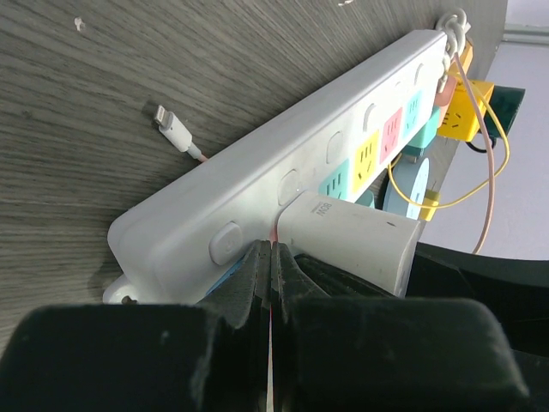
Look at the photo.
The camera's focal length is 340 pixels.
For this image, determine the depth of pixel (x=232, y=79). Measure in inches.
Roughly 5.8 inches from the viewpoint.
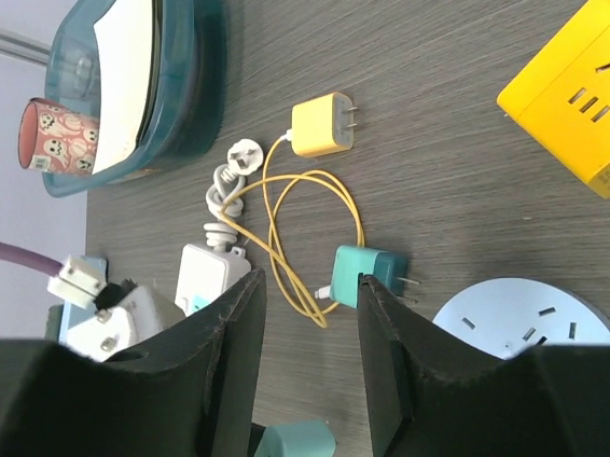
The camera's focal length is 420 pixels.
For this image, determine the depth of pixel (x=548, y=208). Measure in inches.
Roughly 9.1 inches from the viewpoint.
